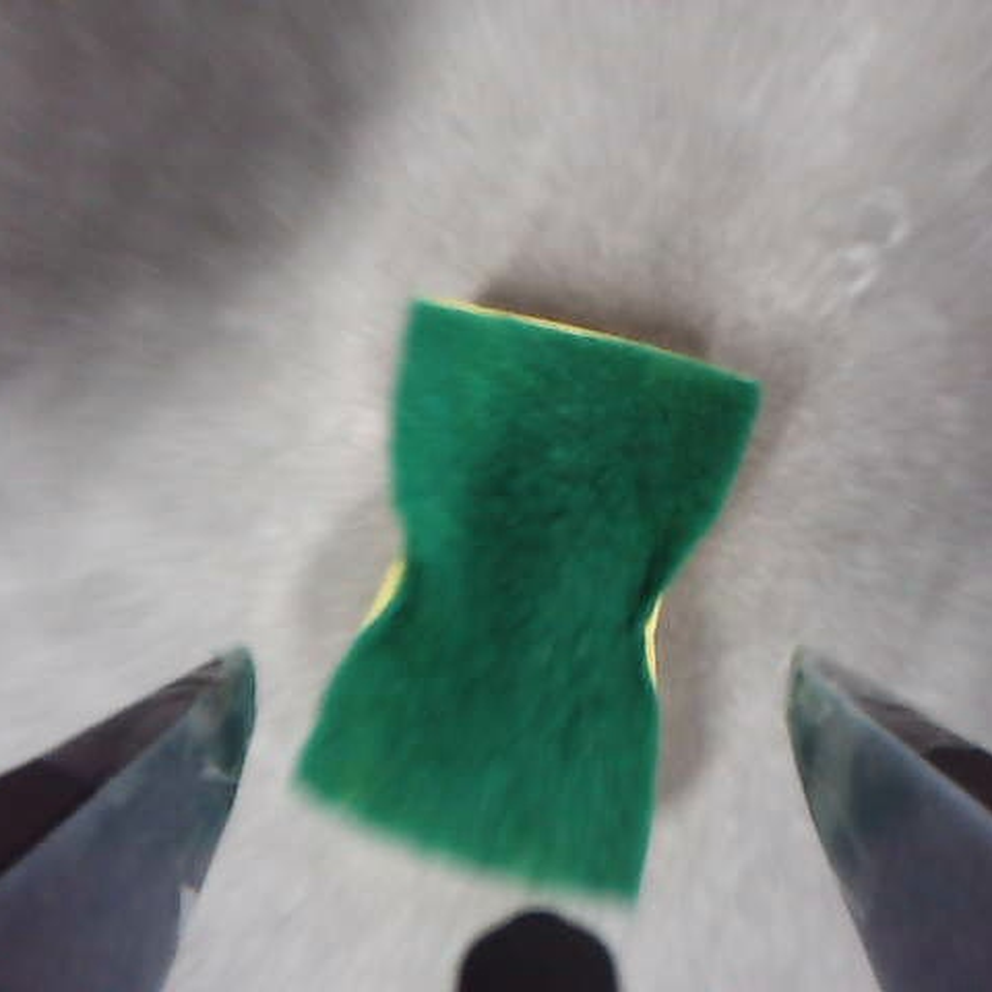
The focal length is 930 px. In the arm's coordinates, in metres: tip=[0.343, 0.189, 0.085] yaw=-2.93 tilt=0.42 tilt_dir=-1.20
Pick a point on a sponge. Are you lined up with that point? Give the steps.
Sponge: at (569, 455)
Where the gripper would land: (533, 644)
Error right in the picture ≈ 0.006 m
Error up in the picture ≈ 0.034 m
Picture right, in the arm's axes = (cos(yaw), sin(yaw)) = (cos(-2.93), sin(-2.93)) = (-0.978, -0.210)
Picture up, in the arm's axes = (-sin(yaw), cos(yaw)) = (0.210, -0.978)
Move = error right · picture right + error up · picture up = 0.006 · (-0.978, -0.210) + 0.034 · (0.210, -0.978) = (0.001, -0.035) m
New position = tip + move = (0.343, 0.189) + (0.001, -0.035) = (0.344, 0.154) m
Length of the move = √(0.001² + (-0.035)²) = 0.035 m
Lined up (within 0.02 m)? 0.035 ≥ 0.02, so no
